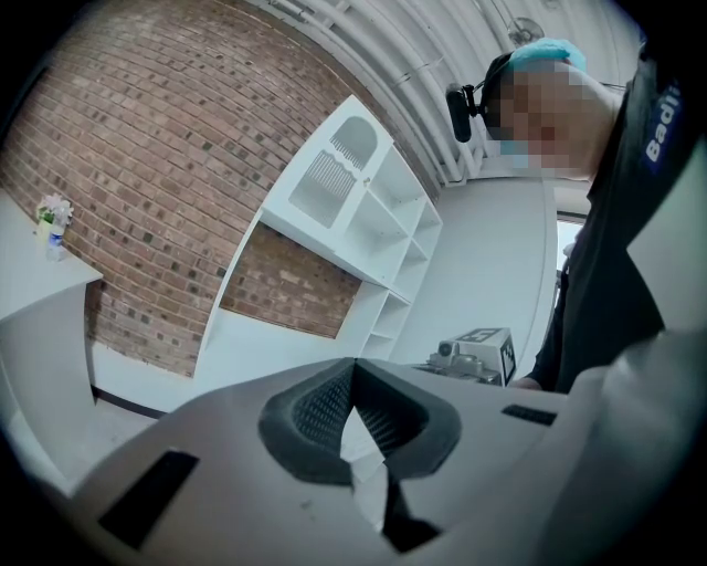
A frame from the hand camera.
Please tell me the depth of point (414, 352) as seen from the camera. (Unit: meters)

Around 1.184 m.

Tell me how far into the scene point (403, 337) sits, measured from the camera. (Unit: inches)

About 50.4 in from the camera.

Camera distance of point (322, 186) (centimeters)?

Estimated at 62.8 cm.

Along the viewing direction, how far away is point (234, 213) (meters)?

Close to 0.631 m.

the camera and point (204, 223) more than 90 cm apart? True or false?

False

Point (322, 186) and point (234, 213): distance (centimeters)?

About 41.5 cm apart.

